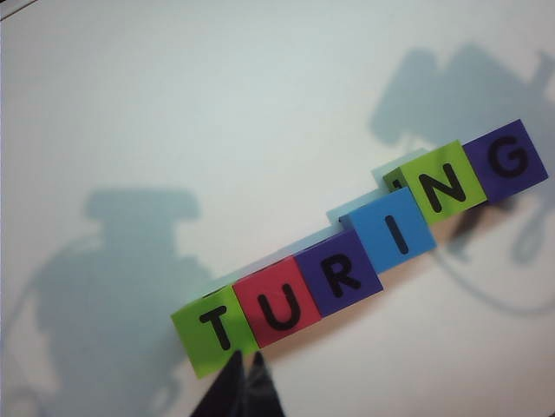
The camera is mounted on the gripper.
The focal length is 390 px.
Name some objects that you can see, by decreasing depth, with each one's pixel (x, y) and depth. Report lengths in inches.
- purple letter block: [506, 162], 11.7 in
- green letter block: [442, 182], 11.7 in
- blue letter block: [392, 229], 11.6 in
- purple letter block: [337, 271], 11.5 in
- red letter block: [276, 301], 11.5 in
- green letter block: [211, 327], 11.4 in

